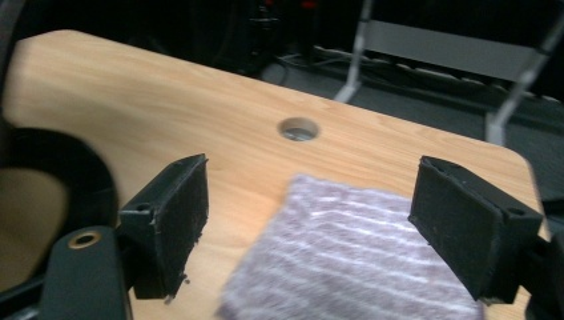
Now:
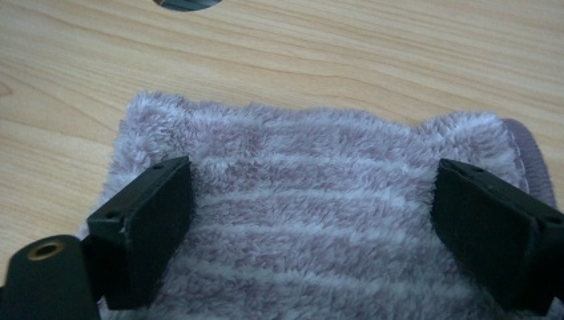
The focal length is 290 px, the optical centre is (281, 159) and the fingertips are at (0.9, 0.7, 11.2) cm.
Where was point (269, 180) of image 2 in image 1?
[350, 210]
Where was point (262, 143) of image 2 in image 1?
[347, 196]
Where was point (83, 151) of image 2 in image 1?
[255, 197]
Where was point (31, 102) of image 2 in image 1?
[230, 174]
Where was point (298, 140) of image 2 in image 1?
[361, 198]
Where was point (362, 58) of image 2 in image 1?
[386, 173]
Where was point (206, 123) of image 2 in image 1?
[324, 185]
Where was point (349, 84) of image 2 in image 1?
[379, 184]
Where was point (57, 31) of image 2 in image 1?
[238, 144]
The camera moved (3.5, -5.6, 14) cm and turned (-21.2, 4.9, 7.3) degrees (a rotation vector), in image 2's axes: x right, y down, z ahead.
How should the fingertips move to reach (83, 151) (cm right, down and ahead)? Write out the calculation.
In image 1: (255, 197)
Lens distortion: small
With the camera's turn undone = (255, 197) rotated by (21.2, -4.9, -7.3) degrees = (227, 93)
Parallax in x = 227 - 83 = 144 px
Pixels from centre = 227 - 281 = -54 px
Depth = (focal length · move right - pixels from centre · move ahead) / parallax = (290 · 3.5 - (-54) · 14) / 144 = (1015 - (-756)) / 144 = 1771 / 144 = 12.3 cm
Right of the camera = (x - centre x) · depth / focal length = (83 - 281) · 12.3 / 290 = -8.4 cm
Down from the camera = (y - centre y) · depth / focal length = (151 - 159) · 12.3 / 290 = -0.3 cm
From the fingertips = (right, down, depth) - fingertips = (-8.4, -0.3, 12.3) - (0.9, 0.7, 11.2) = (-9.3, -1.0, 1.1) cm
Would closing now pinch that exact spot? no
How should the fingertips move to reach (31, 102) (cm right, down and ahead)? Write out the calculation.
In image 1: (230, 174)
Lens distortion: small
With the camera's turn undone = (230, 174) rotated by (21.2, -4.9, -7.3) degrees = (196, 72)
Parallax in x = 196 - 31 = 165 px
Pixels from centre = 196 - 281 = -85 px
Depth = (focal length · move right - pixels from centre · move ahead) / parallax = (290 · 3.5 - (-85) · 14) / 165 = (1015 - (-1190)) / 165 = 2205 / 165 = 13.4 cm
Right of the camera ≈ -11.7 cm
Down from the camera ≈ -2.7 cm
From the fingertips = (right, down, depth) - fingertips = (-11.7, -2.7, 13.4) - (0.9, 0.7, 11.2) = (-12.6, -3.4, 2.2) cm
Would closing now pinch that exact spot? no
